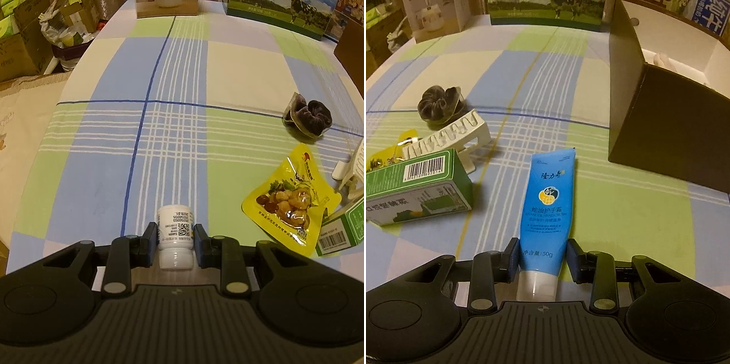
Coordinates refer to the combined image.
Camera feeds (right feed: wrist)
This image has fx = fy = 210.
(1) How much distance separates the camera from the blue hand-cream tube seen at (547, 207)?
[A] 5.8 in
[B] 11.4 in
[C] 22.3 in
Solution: [A] 5.8 in
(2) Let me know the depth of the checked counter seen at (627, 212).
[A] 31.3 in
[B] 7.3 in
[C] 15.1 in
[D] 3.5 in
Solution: [B] 7.3 in
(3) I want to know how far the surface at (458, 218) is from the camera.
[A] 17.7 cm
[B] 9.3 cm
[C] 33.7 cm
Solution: [A] 17.7 cm
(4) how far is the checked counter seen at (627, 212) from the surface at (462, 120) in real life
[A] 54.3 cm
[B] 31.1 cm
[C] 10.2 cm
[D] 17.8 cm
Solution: [D] 17.8 cm
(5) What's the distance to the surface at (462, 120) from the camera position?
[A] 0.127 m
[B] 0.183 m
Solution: [B] 0.183 m
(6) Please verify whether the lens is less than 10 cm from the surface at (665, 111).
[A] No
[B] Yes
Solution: [A] No
